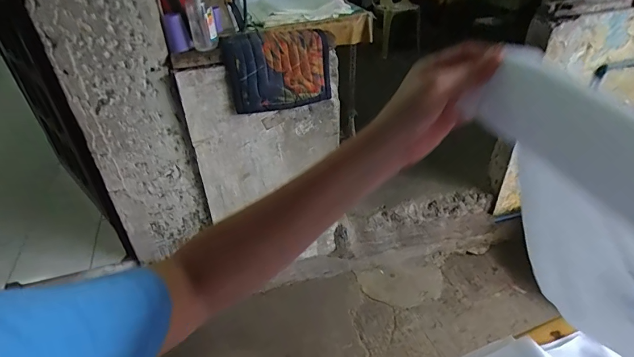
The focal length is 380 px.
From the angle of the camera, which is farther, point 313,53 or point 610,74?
point 610,74

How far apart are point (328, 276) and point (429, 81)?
5.041 ft

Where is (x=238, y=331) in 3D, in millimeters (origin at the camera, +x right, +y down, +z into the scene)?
(-286, 556, 1376)

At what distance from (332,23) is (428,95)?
4.814ft

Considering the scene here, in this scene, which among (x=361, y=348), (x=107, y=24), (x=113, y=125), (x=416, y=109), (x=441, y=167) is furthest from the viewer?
(x=441, y=167)

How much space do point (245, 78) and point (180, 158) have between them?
14.22 inches

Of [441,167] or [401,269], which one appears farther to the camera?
[441,167]

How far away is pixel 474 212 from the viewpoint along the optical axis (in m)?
1.956

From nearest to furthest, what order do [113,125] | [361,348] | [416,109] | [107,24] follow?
[416,109], [107,24], [113,125], [361,348]

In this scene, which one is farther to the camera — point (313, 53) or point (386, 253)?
point (386, 253)

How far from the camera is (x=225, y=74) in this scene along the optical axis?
1.159 m

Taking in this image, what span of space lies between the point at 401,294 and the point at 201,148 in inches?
42.12

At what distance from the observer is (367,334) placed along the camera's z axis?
152.2cm

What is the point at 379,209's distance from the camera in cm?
182.1

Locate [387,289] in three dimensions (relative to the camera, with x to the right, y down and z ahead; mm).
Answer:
(317, 499, 1710)

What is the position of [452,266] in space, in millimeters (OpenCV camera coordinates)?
(655, 427, 1829)

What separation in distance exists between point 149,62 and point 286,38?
41.0 centimetres

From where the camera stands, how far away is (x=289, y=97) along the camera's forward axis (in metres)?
1.234

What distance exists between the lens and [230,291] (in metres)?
0.334

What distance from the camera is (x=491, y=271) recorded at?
5.980 feet

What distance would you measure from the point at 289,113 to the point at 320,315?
0.845 meters

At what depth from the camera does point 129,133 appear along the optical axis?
1210mm

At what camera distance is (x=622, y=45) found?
160.5 centimetres
